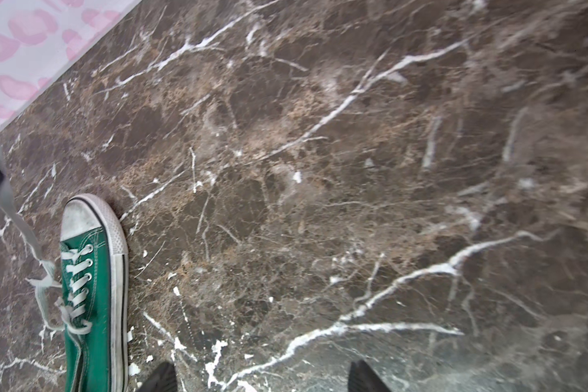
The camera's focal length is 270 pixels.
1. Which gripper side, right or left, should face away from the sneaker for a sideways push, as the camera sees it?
right
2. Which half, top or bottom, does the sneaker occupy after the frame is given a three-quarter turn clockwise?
bottom
